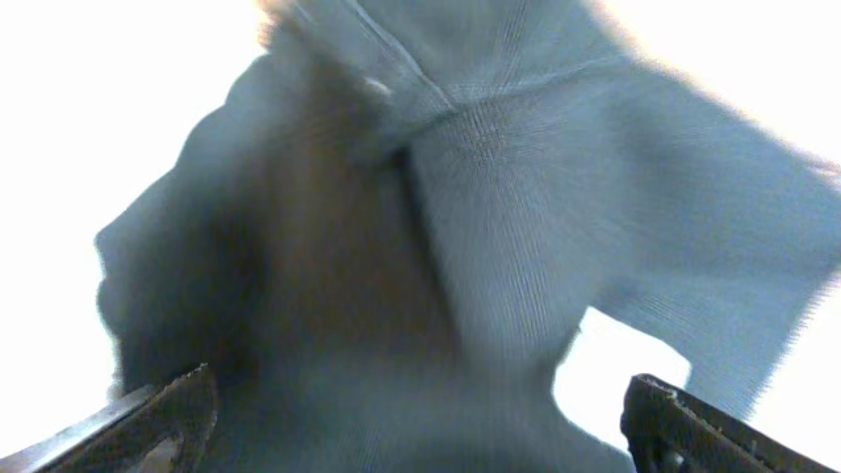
tcp to the black garment at column 448, row 181 along the approach axis, how far
Use centimeters.
=> About 15.4 cm.
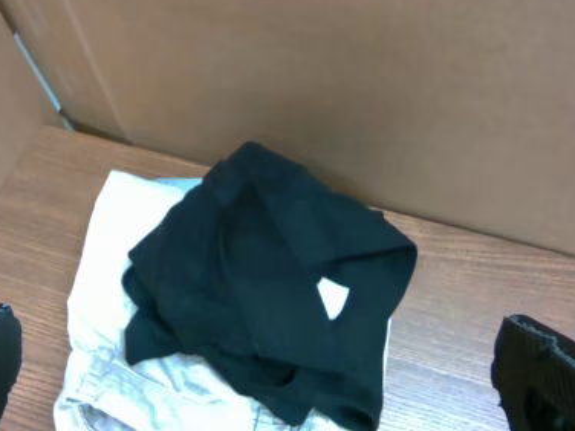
tcp to the black garment at column 260, row 233 along the approach axis, how far
Use centimeters.
=> About 25.4 cm.
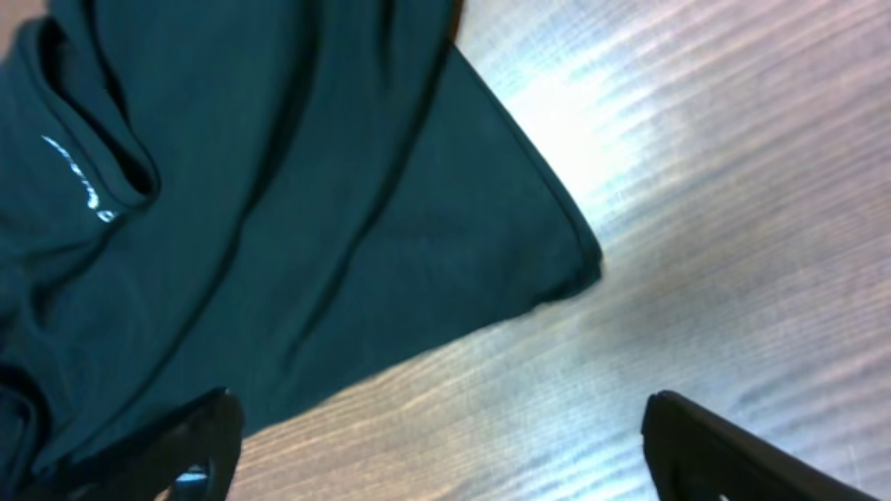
tcp to the small white logo at column 106, row 215 along the approach axis, how far
Use centimeters.
=> About 20.3 cm.
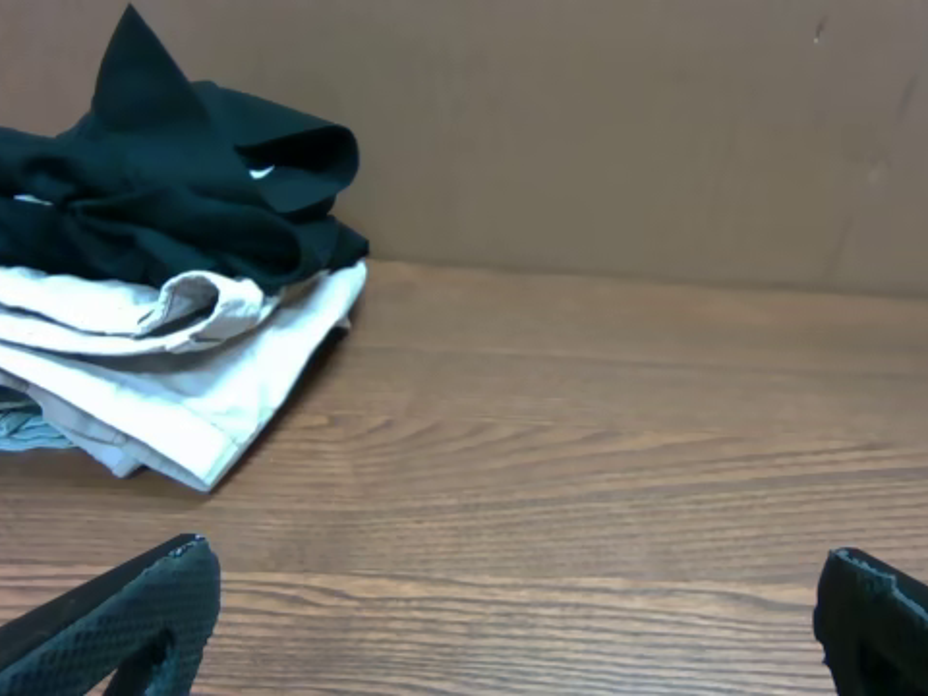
tcp to the black garment at column 161, row 211 along the approach axis, how far
Use centimeters.
=> About 26.4 cm.
